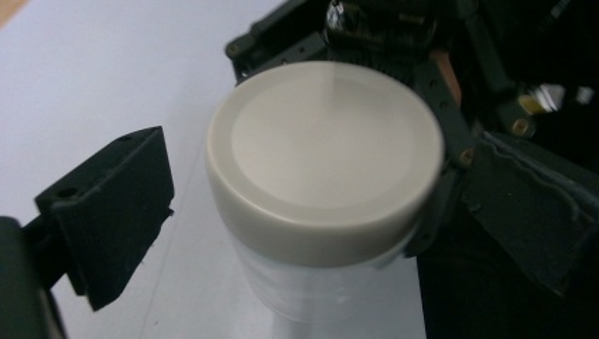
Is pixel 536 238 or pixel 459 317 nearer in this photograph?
pixel 536 238

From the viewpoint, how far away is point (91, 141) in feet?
0.971

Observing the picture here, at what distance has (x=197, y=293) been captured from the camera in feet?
0.738

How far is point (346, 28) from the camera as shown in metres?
0.165

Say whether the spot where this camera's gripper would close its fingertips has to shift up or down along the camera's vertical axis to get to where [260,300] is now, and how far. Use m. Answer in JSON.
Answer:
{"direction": "down", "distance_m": 0.099}

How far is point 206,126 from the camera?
1.024 feet

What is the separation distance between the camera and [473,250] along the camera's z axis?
230 mm

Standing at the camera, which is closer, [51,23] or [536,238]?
[536,238]

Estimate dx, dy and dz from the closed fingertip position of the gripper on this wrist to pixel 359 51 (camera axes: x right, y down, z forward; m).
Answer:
(0.029, -0.061, 0.062)

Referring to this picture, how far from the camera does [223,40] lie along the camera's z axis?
0.394 m

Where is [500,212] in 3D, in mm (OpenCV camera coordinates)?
(50, 11, 76)

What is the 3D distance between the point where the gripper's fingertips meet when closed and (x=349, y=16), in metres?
0.097

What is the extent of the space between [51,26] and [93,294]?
0.479 m

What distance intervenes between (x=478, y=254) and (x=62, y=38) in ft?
1.672

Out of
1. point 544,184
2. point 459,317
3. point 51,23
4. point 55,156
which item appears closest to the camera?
point 544,184

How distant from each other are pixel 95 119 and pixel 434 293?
351mm

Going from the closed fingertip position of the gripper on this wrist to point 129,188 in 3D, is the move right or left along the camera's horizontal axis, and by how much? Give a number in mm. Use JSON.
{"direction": "left", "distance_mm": 44}

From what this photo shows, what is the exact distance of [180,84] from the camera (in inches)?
13.59

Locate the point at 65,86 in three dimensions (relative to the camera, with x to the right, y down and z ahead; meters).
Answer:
(-0.258, -0.091, 0.335)

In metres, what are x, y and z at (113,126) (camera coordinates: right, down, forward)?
(-0.187, -0.044, 0.307)

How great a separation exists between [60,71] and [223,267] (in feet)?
1.010

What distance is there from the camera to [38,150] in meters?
0.288

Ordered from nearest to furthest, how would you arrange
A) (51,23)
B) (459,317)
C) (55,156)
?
(459,317), (55,156), (51,23)

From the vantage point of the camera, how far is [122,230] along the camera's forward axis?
0.069m

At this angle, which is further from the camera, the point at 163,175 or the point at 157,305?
the point at 157,305

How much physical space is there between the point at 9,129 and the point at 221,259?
25.8 centimetres
